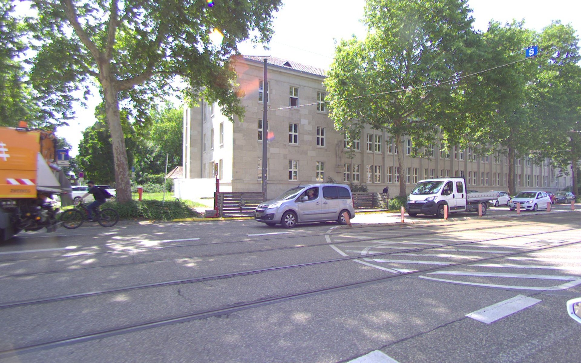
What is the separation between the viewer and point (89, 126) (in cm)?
4801

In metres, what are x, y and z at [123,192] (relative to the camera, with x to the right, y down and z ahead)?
(-7.99, 0.41, 14.10)

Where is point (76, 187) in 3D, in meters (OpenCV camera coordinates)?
(-7.25, 0.13, 9.97)

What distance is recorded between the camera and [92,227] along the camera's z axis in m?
10.6

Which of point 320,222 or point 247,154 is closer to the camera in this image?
point 320,222

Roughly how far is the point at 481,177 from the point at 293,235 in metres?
47.6

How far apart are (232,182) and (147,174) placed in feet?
118

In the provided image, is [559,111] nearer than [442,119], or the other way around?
[442,119]

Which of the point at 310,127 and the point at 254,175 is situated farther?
the point at 310,127

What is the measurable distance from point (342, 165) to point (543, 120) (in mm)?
17832

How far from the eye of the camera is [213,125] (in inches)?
1247

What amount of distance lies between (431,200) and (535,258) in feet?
33.0

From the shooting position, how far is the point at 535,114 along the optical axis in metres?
25.6

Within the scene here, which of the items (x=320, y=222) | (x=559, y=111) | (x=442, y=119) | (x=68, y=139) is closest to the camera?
(x=68, y=139)

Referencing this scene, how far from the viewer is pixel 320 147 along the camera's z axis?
3108 cm

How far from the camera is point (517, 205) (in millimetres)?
22180

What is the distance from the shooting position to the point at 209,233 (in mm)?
9442

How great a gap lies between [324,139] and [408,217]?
17.1 m

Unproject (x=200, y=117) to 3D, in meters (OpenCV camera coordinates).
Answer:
(-11.45, -7.88, 36.88)

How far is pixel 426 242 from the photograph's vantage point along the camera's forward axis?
8071 mm

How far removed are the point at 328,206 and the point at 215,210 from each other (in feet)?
21.5

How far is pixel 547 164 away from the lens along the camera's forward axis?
1854 inches

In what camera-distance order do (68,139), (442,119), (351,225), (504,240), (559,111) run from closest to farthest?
(504,240) → (68,139) → (351,225) → (442,119) → (559,111)
